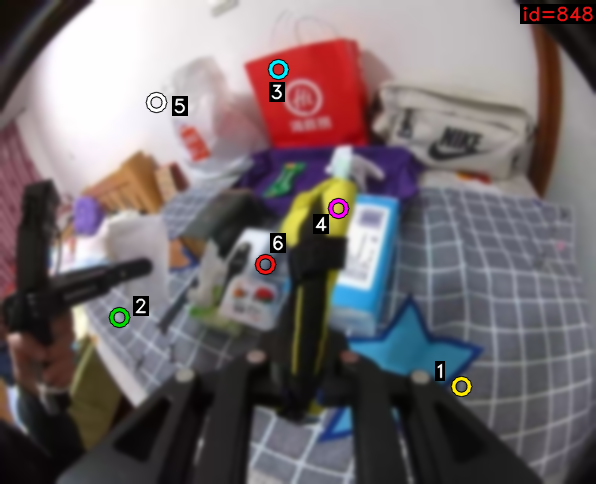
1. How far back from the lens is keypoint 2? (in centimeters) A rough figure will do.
31
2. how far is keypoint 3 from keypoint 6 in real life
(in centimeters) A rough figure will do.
41
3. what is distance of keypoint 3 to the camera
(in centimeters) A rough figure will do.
36
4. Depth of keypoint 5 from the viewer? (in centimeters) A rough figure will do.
61
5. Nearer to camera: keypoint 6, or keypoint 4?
keypoint 4
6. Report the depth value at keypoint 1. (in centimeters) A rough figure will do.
15
